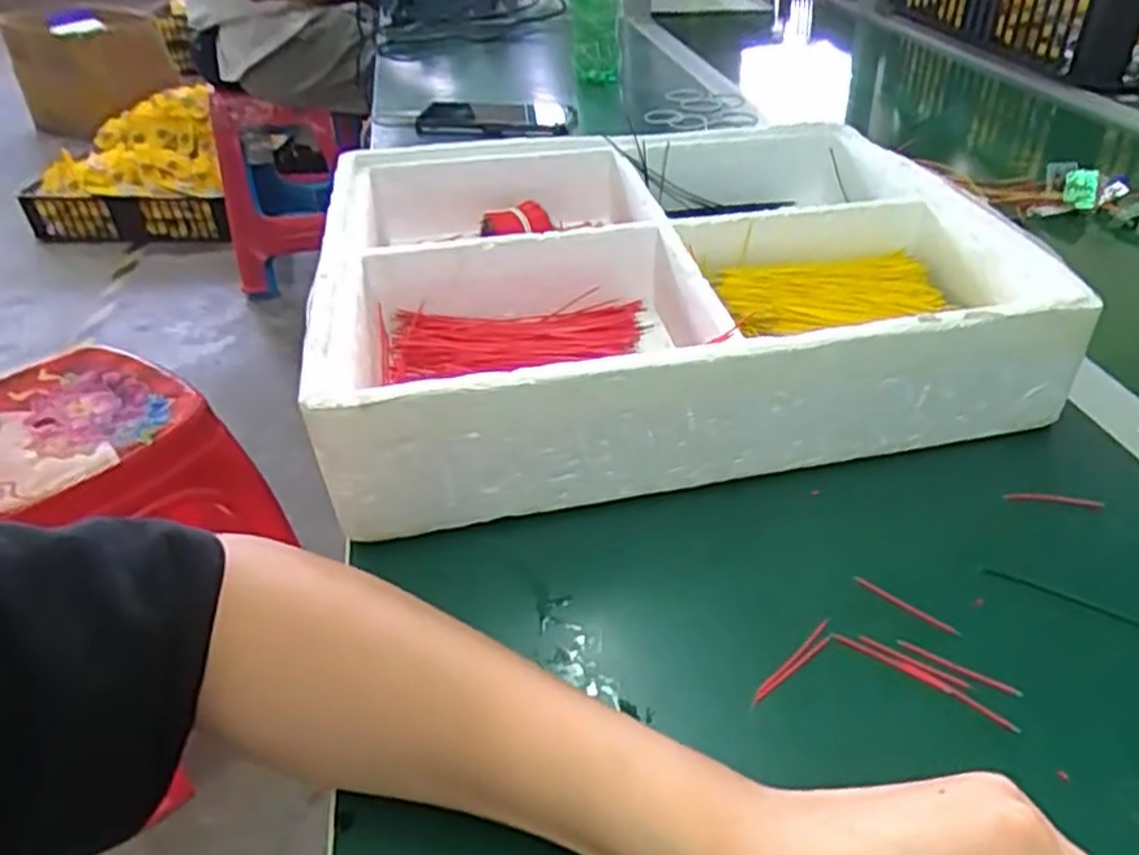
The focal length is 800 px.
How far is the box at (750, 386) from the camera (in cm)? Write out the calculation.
Edge pixels: (303, 426), (1091, 289)
Physical size ≈ 49.6 cm
Size in pixels = √((1091 - 303)² + (426 - 289)²) = 800 px
Depth = focal length × physical size / size in pixels = 800 × 49.6 / 800 = 49.6 cm
